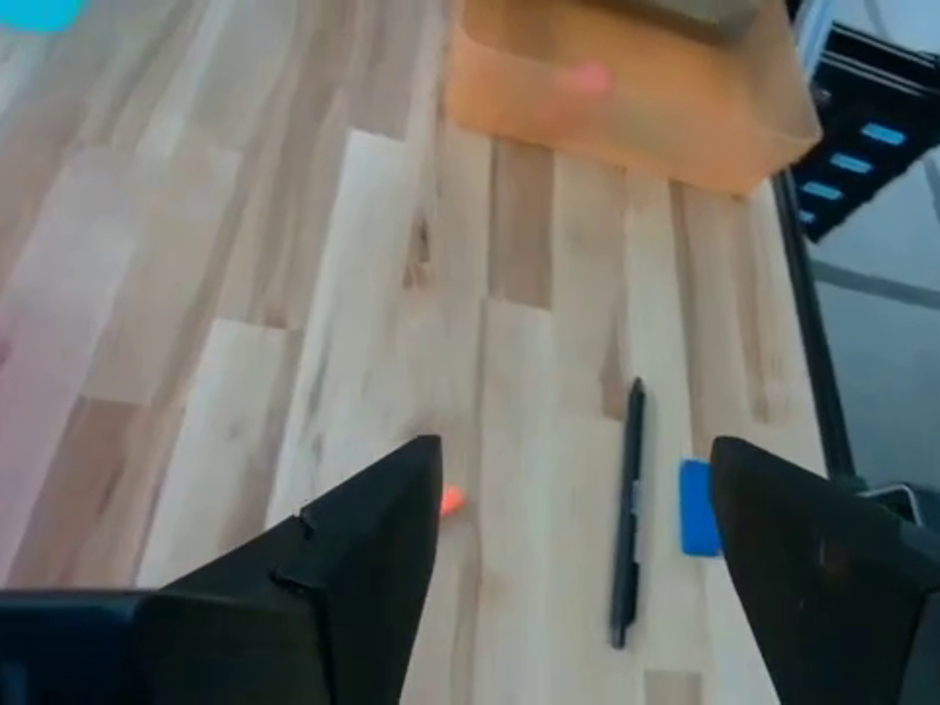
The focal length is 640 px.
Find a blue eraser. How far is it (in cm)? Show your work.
Pixel: (698, 525)
Endpoints: (700, 461), (700, 555)
Size in the image = 555 - 461 = 94 px
True size ≈ 5.2 cm
Depth = focal length · true size / size in the image = 640 · 5.2 / 94 = 35.4 cm
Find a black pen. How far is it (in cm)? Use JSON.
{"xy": [625, 598], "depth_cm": 31.3}
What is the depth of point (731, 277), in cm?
44.2
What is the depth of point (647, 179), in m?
0.46
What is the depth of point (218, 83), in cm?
37.5
